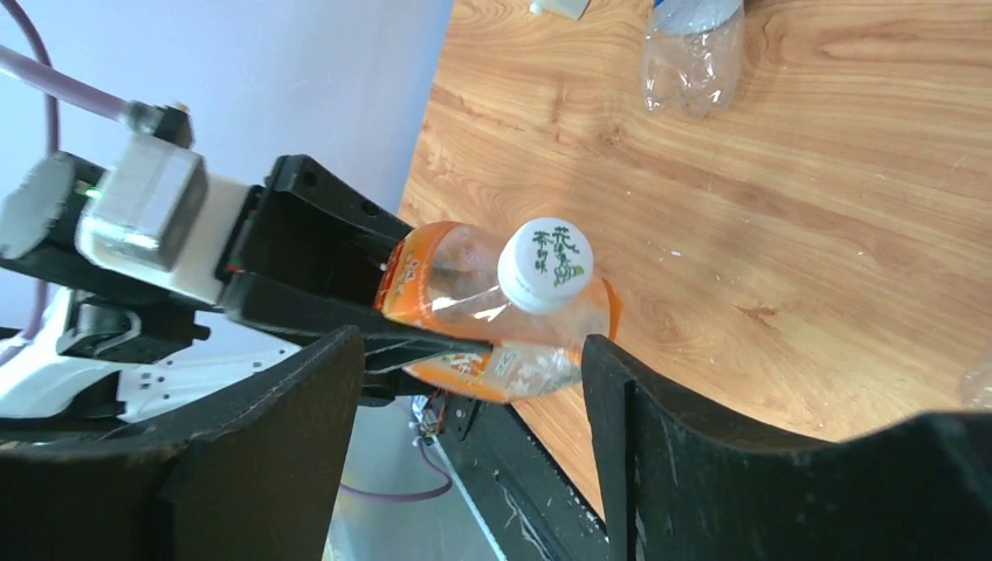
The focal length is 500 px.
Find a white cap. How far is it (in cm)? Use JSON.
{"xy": [545, 257], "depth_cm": 16.4}
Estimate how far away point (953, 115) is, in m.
0.236
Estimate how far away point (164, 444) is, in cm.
6.4
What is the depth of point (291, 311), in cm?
22.3
